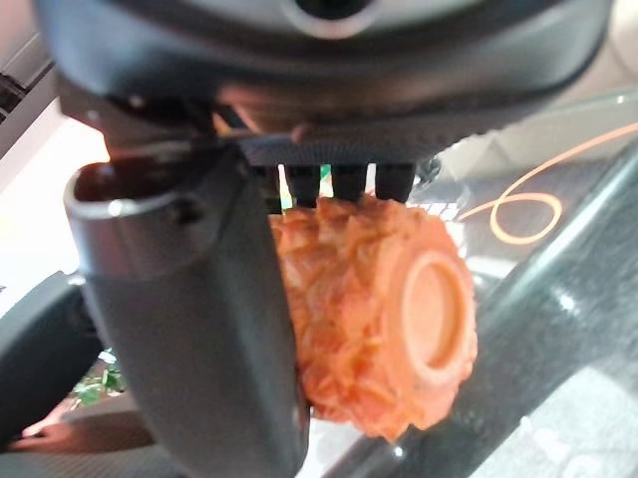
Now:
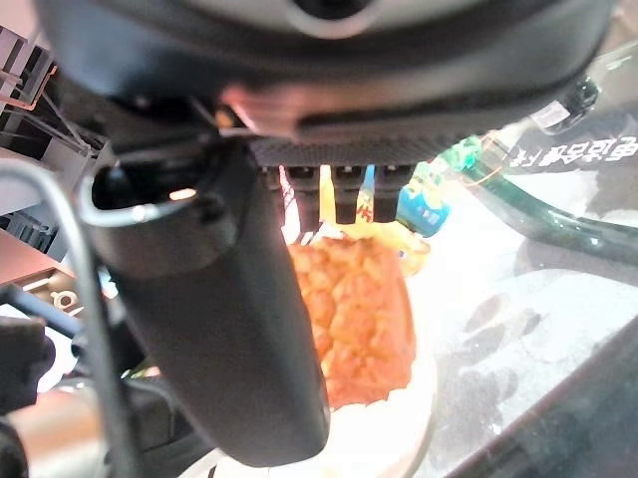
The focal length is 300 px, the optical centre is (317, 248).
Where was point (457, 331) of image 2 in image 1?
hidden
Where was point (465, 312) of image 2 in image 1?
hidden
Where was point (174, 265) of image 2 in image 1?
on the gripper
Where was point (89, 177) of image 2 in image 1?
on the gripper
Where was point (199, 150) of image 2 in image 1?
on the gripper
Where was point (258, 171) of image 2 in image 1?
on the gripper
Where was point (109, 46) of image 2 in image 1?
on the gripper
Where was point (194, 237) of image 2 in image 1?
on the gripper
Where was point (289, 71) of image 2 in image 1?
on the gripper
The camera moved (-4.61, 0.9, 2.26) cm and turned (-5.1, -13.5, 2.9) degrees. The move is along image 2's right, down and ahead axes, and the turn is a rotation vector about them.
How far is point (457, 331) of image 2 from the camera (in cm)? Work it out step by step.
Match in image 1: hidden, so can't triangulate
Estimated depth ≈ 31.9 cm
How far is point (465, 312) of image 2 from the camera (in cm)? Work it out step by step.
Match in image 1: hidden, so can't triangulate
Estimated depth ≈ 32.9 cm
